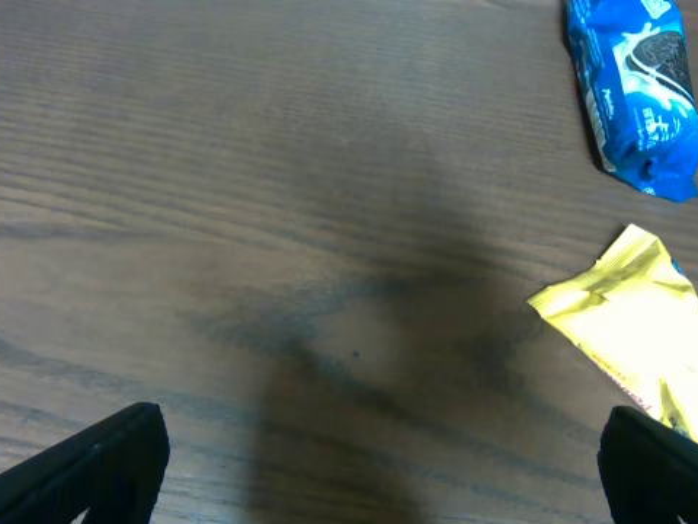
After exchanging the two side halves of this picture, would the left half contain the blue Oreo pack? yes
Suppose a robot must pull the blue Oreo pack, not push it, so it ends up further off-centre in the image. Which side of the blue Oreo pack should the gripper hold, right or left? right
